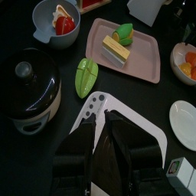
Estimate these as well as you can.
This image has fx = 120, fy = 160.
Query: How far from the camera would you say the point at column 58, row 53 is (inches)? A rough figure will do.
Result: It's 14 in away.
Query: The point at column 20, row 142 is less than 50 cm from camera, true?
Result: yes
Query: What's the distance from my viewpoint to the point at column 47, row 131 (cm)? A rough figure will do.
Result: It's about 26 cm away.
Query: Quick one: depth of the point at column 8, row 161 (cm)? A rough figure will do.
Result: I'd say 24 cm.
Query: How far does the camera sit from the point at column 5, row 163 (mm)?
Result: Its depth is about 233 mm.
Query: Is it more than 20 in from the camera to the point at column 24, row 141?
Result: no
